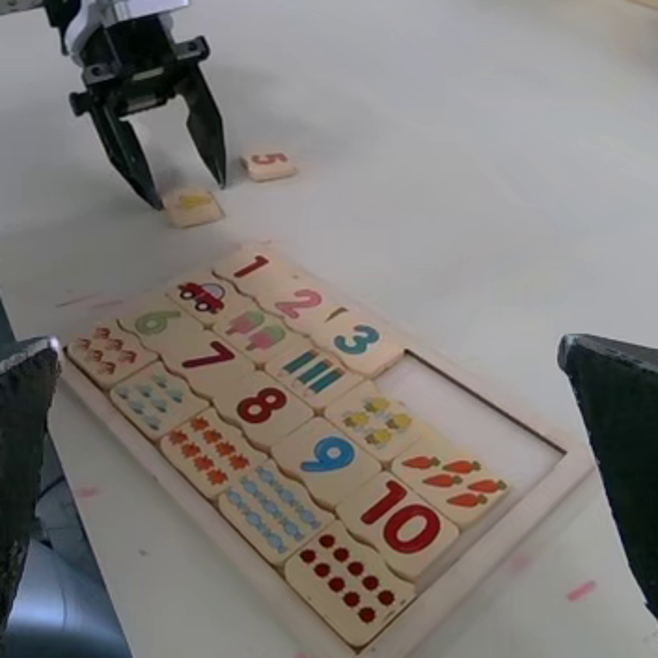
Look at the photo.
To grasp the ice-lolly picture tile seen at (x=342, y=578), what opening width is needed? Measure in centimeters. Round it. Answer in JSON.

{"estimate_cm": 4}

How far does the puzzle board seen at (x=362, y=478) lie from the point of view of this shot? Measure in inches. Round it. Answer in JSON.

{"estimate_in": 10}

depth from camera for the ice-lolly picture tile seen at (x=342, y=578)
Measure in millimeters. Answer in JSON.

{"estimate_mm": 234}

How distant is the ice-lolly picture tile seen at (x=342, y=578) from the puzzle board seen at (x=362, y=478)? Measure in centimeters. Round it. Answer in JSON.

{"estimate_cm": 4}

